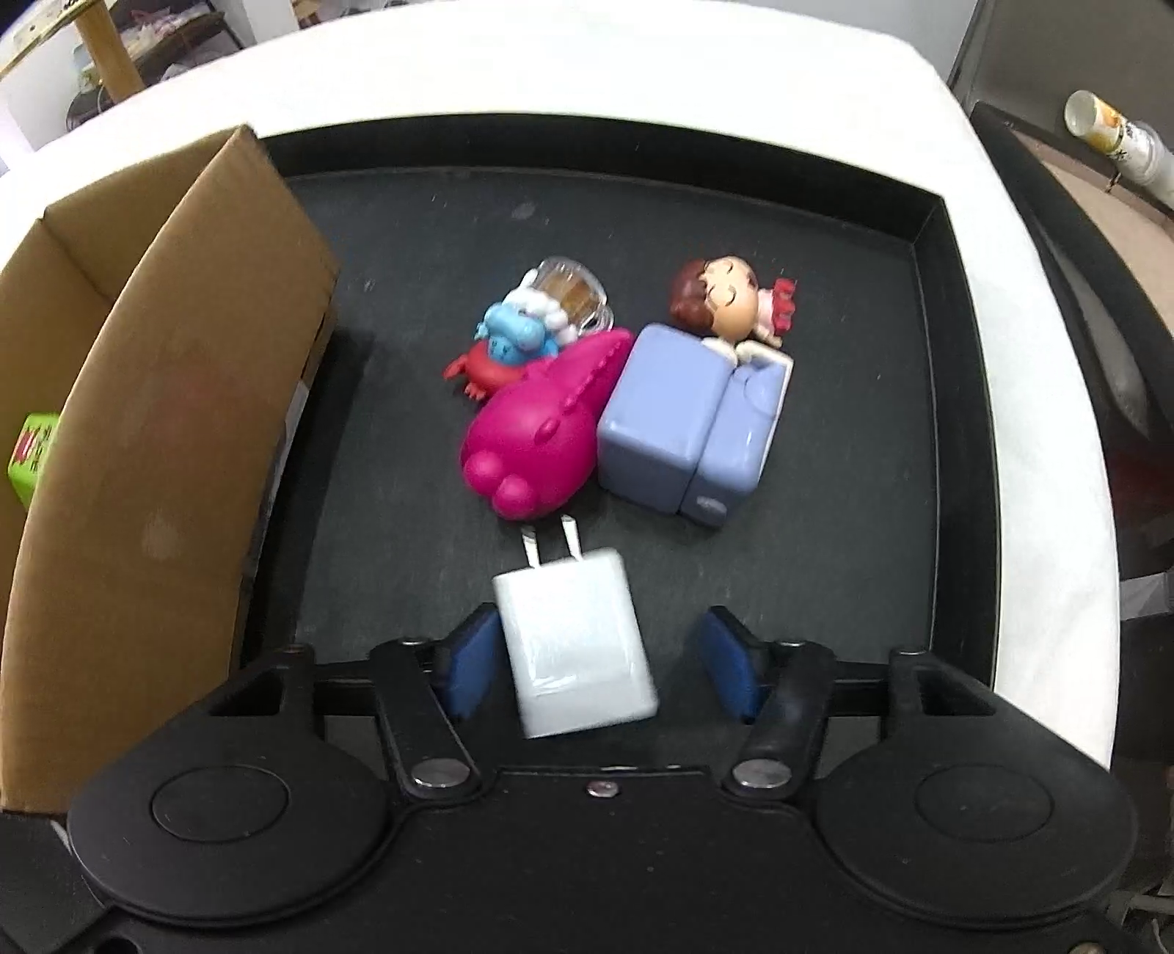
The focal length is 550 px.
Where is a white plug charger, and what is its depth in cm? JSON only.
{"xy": [575, 649], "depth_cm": 12.7}
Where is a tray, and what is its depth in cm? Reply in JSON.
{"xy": [735, 212], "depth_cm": 20.0}
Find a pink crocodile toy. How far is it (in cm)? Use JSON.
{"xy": [540, 442], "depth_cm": 13.0}
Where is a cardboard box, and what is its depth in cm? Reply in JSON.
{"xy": [161, 409], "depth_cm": 9.0}
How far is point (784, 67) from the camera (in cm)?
27.0
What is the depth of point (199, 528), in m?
0.105
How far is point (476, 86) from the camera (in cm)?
26.2
